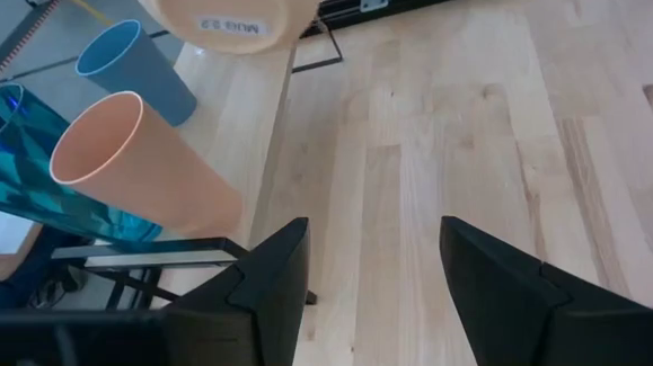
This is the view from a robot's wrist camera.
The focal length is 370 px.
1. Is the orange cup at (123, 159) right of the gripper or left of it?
Left.
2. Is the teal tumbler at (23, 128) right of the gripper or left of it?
Left.
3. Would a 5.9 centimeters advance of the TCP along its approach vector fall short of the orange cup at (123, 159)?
Yes.
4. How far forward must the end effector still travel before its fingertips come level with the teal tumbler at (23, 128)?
Around 15.1 centimeters.
